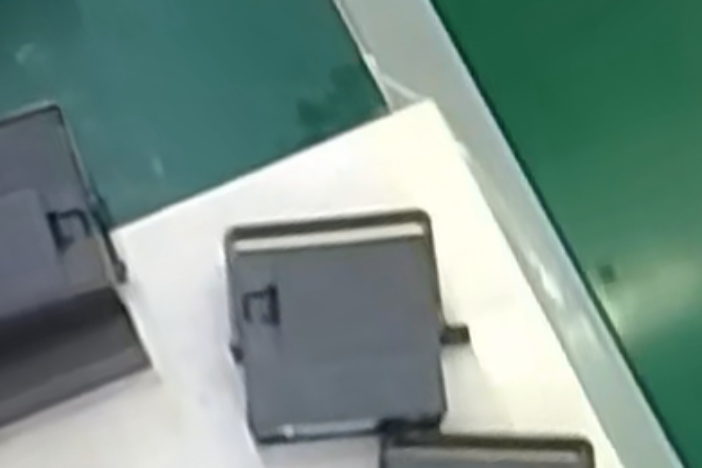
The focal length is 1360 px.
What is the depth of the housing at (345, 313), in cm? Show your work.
Opposite edges: (230, 335), (469, 335)
Real size ~ 10.4 cm
Size in pixels = 469 - 230 = 239 px
Distance = focal length * real size / size in pixels = 1360 * 10.4 / 239 = 59.2 cm
